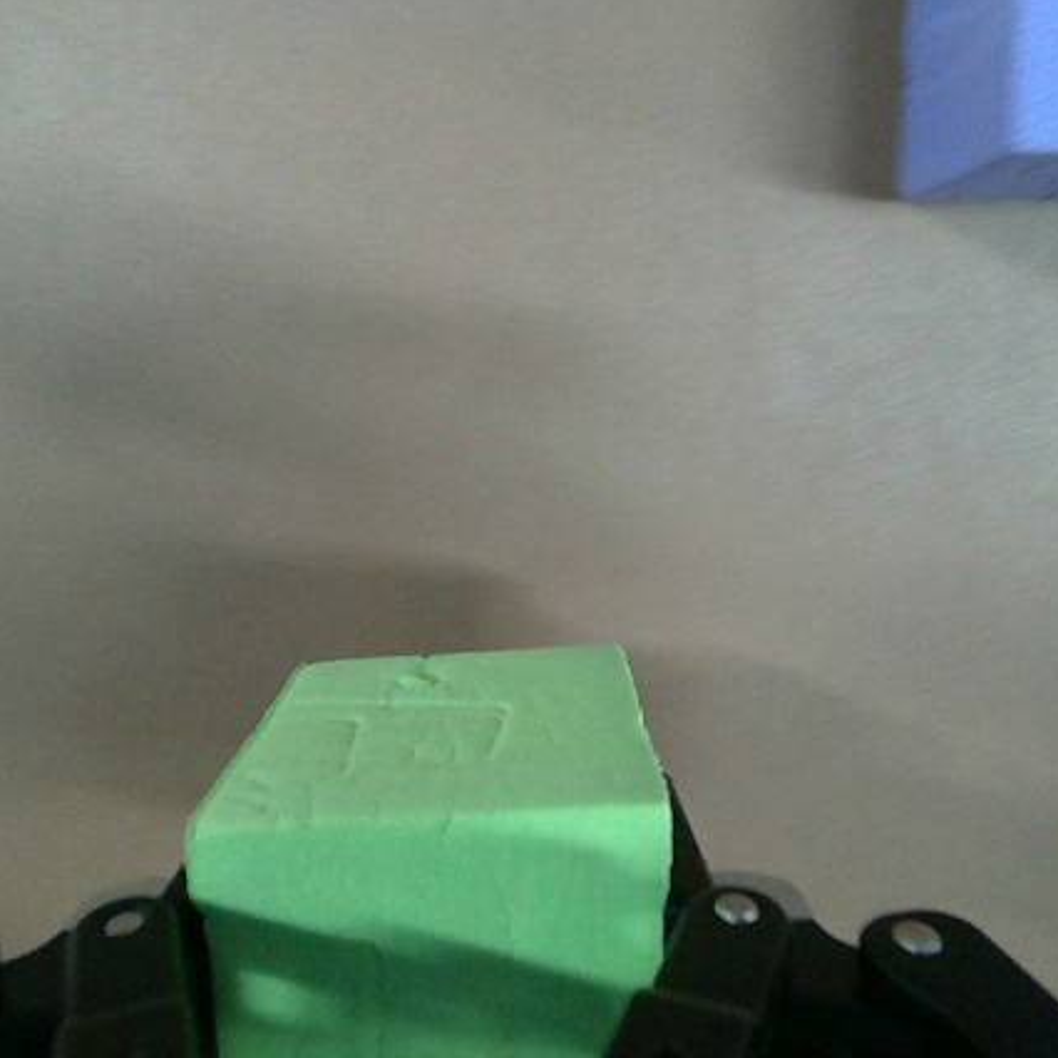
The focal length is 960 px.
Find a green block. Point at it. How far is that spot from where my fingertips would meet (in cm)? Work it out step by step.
Where the fingertips would meet: pixel (456, 815), depth: about 16.4 cm
Green block: pixel (428, 853), depth: about 11.3 cm
Forward = object depth - fingertip depth = 11.3 - 16.4 = -5.1 cm
Right of the fingertips: about 0.0 cm
Down from the fingertips: about -1.4 cm
Total distance = sqrt(forward^2 + right^2 + down^2) = sqrt((-5.1)^2 + 0.0^2 + (-1.4)^2) = 5.3 cm
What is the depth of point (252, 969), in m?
0.115
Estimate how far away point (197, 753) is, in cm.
23.4
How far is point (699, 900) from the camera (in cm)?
11.5
